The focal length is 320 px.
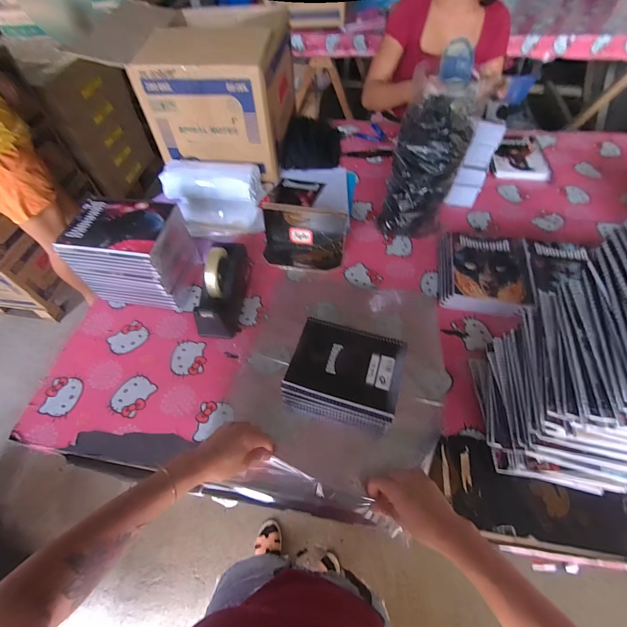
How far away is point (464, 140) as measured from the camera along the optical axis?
2.196ft

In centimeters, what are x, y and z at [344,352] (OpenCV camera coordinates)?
(5.7, 7.4, 60.3)

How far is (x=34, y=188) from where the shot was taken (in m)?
1.351

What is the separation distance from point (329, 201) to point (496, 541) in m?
0.840

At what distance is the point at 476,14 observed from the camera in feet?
3.648

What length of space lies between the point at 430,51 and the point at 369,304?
99.8 cm

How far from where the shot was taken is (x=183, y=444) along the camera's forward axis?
580 mm

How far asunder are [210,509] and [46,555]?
1.062m

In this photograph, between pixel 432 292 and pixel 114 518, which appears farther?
pixel 432 292

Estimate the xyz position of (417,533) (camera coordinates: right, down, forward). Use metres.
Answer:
(0.135, 0.288, 0.418)

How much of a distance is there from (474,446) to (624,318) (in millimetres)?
309

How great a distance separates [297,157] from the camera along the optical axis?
1.046 metres

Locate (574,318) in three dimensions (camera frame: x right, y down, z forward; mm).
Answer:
(341, 8, 440)

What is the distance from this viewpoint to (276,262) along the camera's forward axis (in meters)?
0.827

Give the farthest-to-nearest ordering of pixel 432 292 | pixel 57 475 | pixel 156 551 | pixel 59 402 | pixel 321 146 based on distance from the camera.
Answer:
pixel 57 475 > pixel 156 551 > pixel 321 146 > pixel 432 292 > pixel 59 402

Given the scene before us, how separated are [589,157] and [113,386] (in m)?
1.504

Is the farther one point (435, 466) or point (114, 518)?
point (435, 466)

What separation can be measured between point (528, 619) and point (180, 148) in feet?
3.927

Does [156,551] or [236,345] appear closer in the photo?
[236,345]

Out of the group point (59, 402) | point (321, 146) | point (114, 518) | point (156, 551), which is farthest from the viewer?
point (156, 551)

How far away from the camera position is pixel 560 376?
0.435 m

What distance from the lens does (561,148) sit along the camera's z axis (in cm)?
110.4

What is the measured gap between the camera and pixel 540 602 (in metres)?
0.344
